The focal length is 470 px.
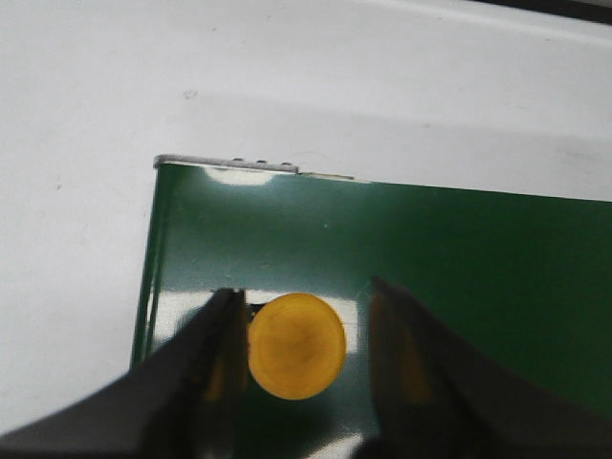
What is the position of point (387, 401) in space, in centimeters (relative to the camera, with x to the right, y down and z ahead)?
(1.9, 4.5, 10.9)

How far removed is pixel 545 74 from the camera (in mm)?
388

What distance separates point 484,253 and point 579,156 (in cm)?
16.6

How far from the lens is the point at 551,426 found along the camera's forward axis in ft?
0.21

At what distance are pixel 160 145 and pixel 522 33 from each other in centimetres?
30.7

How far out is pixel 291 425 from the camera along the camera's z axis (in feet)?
0.77

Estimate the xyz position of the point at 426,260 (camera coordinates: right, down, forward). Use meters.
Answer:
(0.068, 0.030, 0.266)

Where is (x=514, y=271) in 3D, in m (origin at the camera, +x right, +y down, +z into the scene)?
(0.120, 0.036, 0.271)

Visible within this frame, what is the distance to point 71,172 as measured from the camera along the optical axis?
12.37 inches

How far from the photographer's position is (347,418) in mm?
241

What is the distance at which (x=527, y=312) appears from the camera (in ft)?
0.88

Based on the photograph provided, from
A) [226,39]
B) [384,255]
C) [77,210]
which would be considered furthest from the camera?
[226,39]

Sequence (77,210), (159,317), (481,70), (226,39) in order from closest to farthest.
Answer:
(159,317) < (77,210) < (226,39) < (481,70)

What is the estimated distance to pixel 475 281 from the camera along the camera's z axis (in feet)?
0.88

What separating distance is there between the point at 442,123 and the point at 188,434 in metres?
0.33

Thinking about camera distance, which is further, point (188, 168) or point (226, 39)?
point (226, 39)

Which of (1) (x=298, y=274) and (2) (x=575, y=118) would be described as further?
(2) (x=575, y=118)

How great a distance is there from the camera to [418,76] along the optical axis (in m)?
0.37

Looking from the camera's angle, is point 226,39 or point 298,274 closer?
point 298,274

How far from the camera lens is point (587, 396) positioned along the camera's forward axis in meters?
0.26

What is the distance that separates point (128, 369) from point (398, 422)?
233 mm

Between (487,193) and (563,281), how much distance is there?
67 mm

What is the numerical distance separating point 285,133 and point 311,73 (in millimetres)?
54
